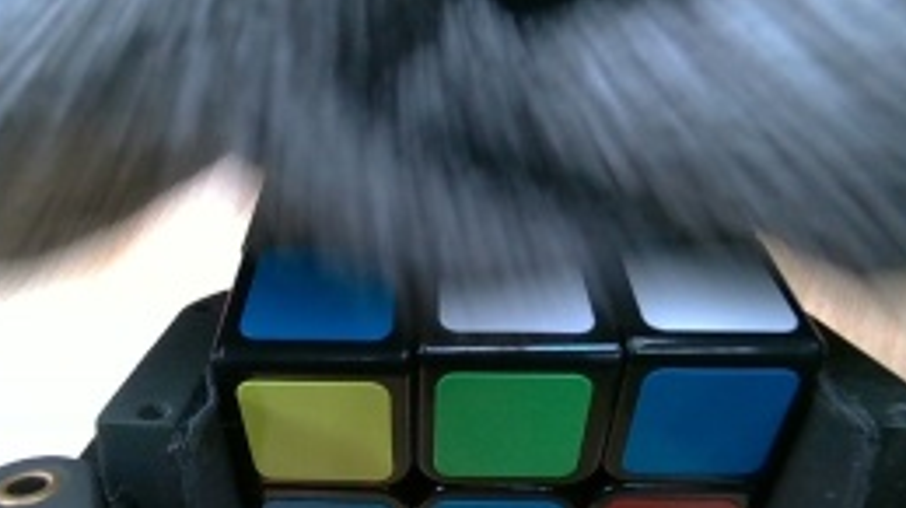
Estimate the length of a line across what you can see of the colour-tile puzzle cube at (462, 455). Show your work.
Physical size ≈ 6.0 cm
Endpoints: (233, 450), (776, 462)
Apparent size = √((776 - 233)² + (462 - 450)²) = 543 px
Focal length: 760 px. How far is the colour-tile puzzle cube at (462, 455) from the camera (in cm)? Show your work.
Depth = focal length · physical size / apparent size = 760 · 6.0 / 543 = 8.4 cm
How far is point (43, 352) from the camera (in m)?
0.361
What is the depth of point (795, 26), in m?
0.080
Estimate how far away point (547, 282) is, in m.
0.083
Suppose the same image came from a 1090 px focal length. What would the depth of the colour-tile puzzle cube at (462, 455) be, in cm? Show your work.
Depth = focal length · physical size / apparent size = 1090 · 6.0 / 543 = 12.0 cm
